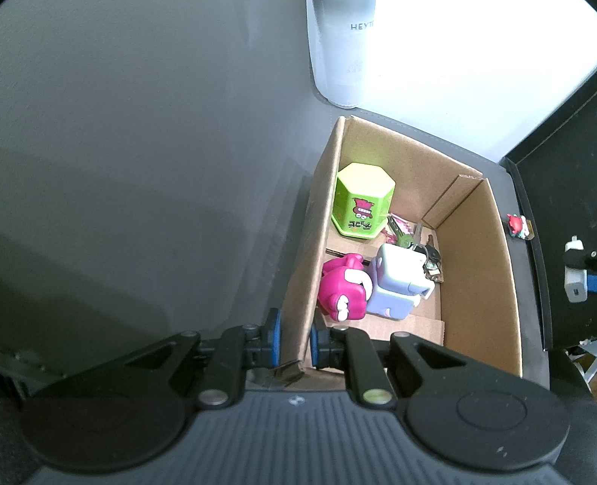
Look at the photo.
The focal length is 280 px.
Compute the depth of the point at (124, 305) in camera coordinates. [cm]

10.2

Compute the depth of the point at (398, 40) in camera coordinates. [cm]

30.0

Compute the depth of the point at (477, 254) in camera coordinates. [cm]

22.2

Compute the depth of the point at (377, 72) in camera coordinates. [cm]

35.2

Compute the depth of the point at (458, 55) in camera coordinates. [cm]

28.8

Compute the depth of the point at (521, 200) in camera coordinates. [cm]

36.2

